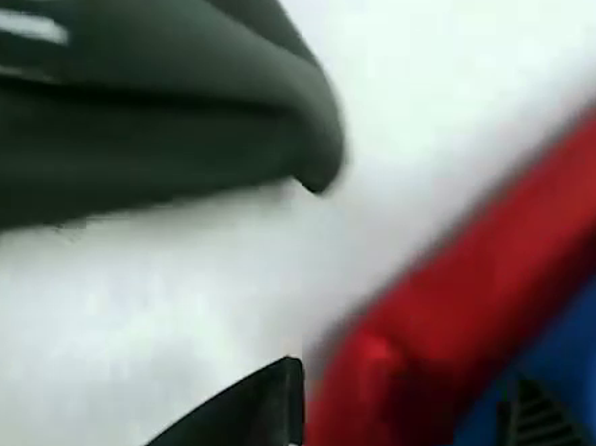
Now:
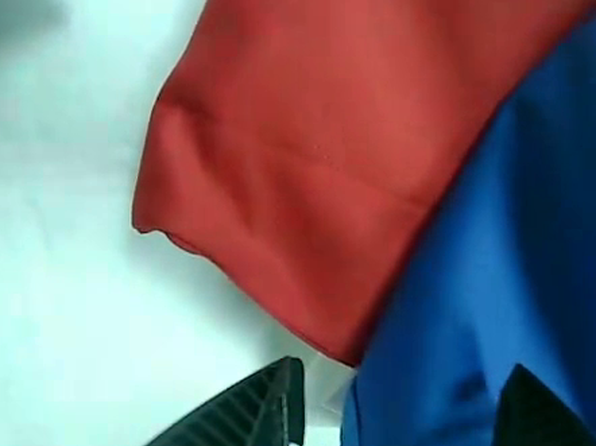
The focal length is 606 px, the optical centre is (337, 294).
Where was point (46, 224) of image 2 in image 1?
[175, 393]
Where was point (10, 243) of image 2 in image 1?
[127, 401]
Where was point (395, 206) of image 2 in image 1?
out of view
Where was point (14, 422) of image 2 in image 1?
out of view
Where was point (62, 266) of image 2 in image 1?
hidden
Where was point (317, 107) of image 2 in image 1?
hidden
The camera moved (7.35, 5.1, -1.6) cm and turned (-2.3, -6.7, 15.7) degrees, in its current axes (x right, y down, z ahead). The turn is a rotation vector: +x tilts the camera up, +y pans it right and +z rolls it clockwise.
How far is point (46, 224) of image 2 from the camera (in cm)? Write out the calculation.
Same point in image 1: (175, 393)
Lens distortion: small
Corrected for the turn = (175, 393) rotated by (2.3, 6.7, -15.7) degrees = (277, 396)
Disparity in x = 277 - 46 = 231 px
Pixels from centre = 277 - 337 = -60 px
Depth = (focal length · move right - pixels from centre · move ahead) / disparity = (606 · 7.35 - (-60) · (-1.6)) / 231 = (4454.1 - 96) / 231 = 4358.1 / 231 = 18.9 cm
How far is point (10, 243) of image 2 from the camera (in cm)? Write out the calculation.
Same point in image 1: (127, 401)
Lens distortion: small
Corrected for the turn = (127, 401) rotated by (2.3, 6.7, -15.7) degrees = (236, 415)
Disparity in x = 236 - 10 = 226 px
Pixels from centre = 236 - 337 = -101 px
Depth = (focal length · move right - pixels from centre · move ahead) / disparity = (606 · 7.35 - (-101) · (-1.6)) / 226 = (4454.1 - 161.6) / 226 = 4292.5 / 226 = 19.0 cm
